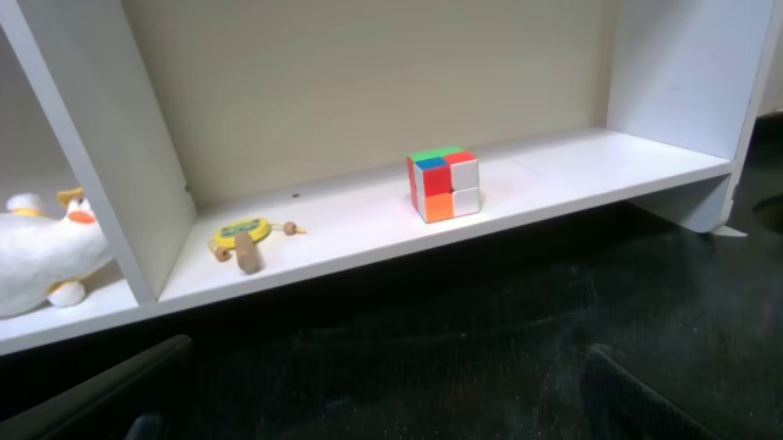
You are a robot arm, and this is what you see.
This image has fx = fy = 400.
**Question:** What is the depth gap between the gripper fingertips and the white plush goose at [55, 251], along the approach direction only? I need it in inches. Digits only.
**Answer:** 6.5

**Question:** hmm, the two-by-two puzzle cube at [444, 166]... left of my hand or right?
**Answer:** right

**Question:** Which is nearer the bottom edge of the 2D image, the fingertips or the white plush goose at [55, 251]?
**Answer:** The fingertips

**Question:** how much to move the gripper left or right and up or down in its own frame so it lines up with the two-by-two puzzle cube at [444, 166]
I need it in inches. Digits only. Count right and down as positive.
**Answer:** (1.6, 1.7)

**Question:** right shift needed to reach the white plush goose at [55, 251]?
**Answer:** No

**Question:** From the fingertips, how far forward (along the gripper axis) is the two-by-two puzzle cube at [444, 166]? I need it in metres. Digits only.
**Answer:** 0.245

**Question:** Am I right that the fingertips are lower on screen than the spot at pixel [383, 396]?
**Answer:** No

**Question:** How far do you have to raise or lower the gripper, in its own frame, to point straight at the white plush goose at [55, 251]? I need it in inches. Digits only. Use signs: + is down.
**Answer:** 3.1

